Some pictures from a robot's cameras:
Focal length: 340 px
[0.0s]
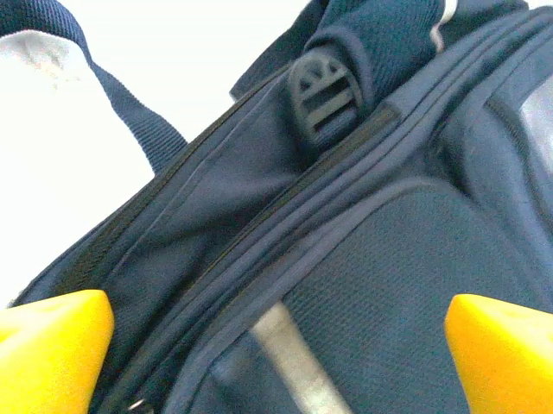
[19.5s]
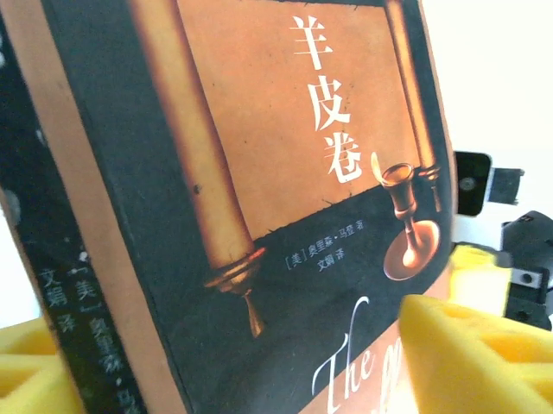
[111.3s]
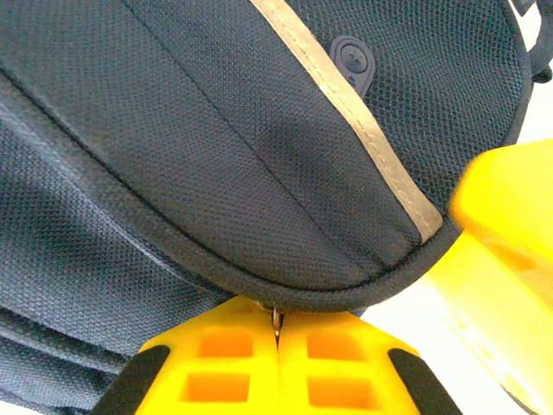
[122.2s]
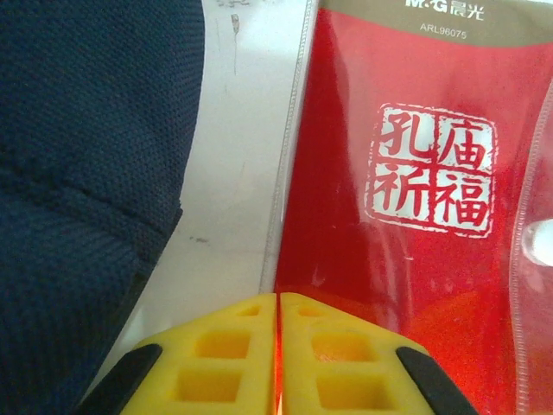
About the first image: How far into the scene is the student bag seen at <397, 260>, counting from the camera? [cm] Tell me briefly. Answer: It's roughly 11.4 cm from the lens.
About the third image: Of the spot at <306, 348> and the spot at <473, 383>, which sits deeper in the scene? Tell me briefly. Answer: The spot at <473, 383>, it's more distant.
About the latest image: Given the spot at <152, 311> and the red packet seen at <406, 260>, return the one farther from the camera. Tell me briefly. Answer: Probably the red packet seen at <406, 260>.
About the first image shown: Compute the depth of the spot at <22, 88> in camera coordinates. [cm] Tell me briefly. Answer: Somewhere near 12.2 cm.
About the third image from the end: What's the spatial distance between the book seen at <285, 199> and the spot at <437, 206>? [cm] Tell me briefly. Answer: approx 7.0 cm
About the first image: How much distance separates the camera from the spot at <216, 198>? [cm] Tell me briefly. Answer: Close to 10.8 cm.
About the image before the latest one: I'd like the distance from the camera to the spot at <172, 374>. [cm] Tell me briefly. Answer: About 5.7 cm from the camera.
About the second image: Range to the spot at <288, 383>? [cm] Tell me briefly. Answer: About 8.0 cm.
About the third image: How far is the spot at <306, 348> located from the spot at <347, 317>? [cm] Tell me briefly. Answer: My estimate is 1.5 cm.
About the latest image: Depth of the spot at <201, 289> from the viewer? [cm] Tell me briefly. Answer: Around 8.0 cm.
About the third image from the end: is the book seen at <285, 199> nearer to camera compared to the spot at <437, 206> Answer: Yes.
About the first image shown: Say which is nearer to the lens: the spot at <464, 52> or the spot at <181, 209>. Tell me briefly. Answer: It's the spot at <181, 209>.
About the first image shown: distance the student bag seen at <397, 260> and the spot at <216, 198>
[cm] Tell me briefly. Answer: I get 6.4 cm.
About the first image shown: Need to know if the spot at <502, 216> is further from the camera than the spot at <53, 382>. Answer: Yes.
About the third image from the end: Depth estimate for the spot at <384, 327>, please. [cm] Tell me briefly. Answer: Somewhere near 10.3 cm.
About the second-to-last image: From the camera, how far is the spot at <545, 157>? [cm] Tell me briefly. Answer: That's 5.4 cm.
